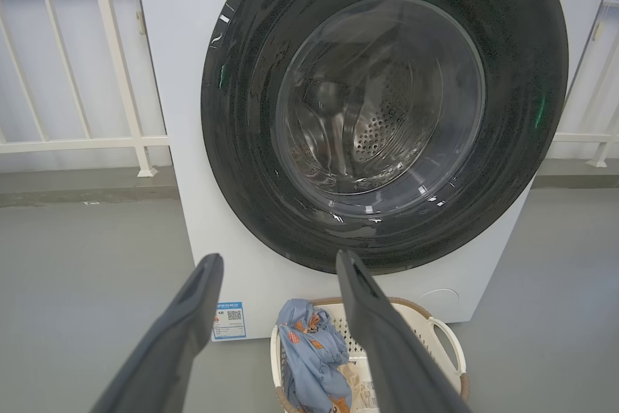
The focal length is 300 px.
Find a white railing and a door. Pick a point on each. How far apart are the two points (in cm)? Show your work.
White railing: at (25, 144), depth: about 102.8 cm
Door: at (241, 150), depth: about 39.0 cm
Gap in the image plane: about 89.9 cm
Depth gap = 102.8 - 39.0 = 63.8 cm
Total distance = sqrt(gap in the image plane^2 + depth gap^2) = sqrt(89.9^2 + 63.8^2) = 110.2 cm
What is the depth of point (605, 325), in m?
0.624
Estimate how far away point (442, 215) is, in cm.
45.0
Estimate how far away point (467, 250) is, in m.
0.533
